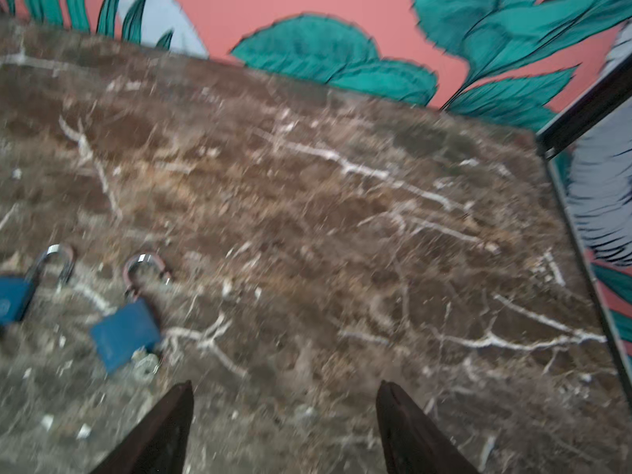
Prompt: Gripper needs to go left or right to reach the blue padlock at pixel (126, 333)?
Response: For the blue padlock at pixel (126, 333), it's left.

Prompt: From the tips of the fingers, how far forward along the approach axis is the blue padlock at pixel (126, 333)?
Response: 10.4 centimetres along the approach axis.

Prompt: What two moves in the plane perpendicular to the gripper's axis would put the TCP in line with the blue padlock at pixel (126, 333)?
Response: Move 12.5 centimetres left and 7.0 centimetres down.

